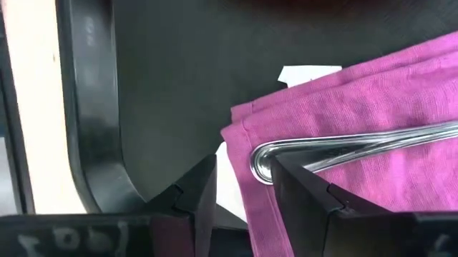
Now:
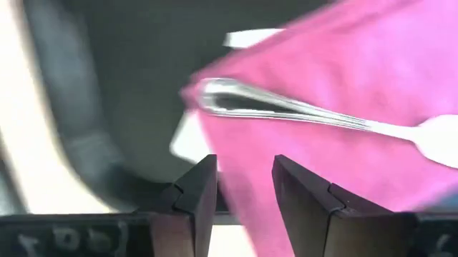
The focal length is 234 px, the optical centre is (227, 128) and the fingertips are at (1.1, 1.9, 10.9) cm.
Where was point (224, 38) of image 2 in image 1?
[281, 72]
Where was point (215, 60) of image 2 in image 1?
[266, 96]
